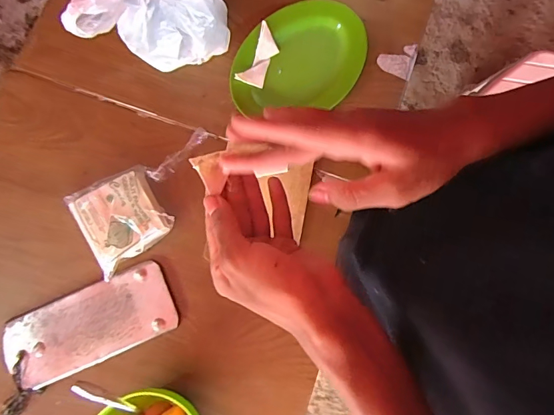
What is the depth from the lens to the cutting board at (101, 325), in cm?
58.7
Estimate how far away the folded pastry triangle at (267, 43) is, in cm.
65.6
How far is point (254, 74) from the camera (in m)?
0.646
